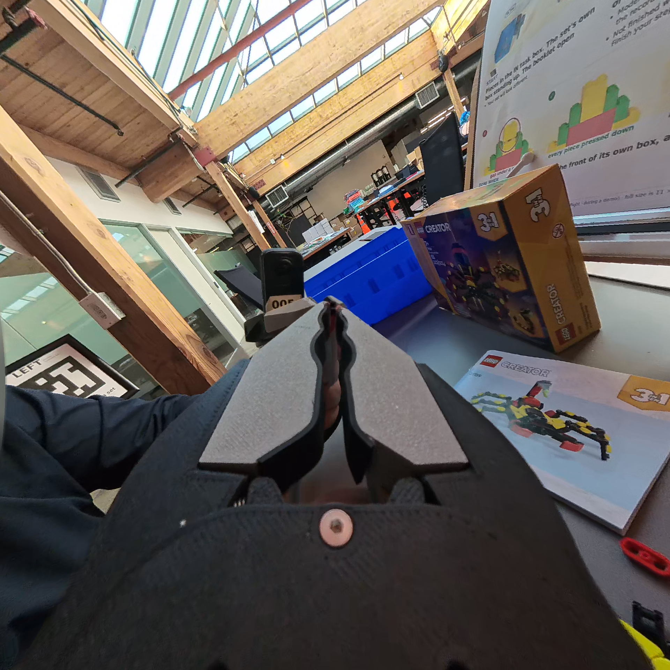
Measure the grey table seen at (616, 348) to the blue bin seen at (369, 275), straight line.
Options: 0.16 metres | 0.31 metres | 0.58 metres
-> 0.31 metres
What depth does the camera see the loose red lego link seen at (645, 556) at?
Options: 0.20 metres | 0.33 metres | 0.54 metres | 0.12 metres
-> 0.12 metres
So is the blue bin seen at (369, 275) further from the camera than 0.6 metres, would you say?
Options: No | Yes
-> No
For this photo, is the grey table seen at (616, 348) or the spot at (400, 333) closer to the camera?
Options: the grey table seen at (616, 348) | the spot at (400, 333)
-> the grey table seen at (616, 348)
